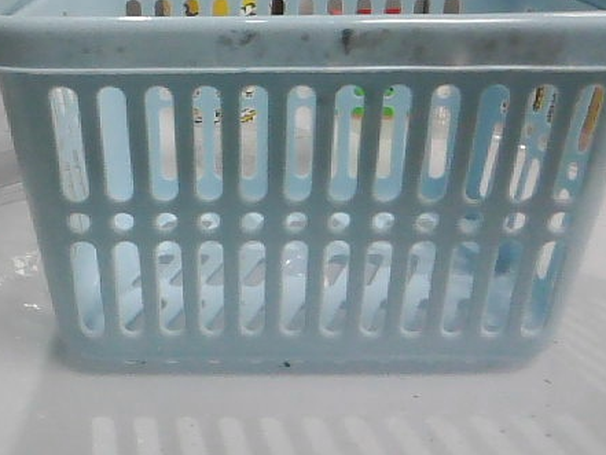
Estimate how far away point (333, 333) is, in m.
0.324
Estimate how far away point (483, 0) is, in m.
0.439
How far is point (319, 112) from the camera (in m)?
0.271
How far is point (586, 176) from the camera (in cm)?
28.8
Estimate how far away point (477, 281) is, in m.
0.311
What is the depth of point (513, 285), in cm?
31.2
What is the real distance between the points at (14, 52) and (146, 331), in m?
0.149
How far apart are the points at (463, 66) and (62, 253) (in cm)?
18.9
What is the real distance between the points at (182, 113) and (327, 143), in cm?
6.1
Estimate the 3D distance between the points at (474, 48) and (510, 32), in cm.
1.3
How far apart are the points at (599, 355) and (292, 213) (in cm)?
19.1
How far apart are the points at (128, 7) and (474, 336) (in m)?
0.291
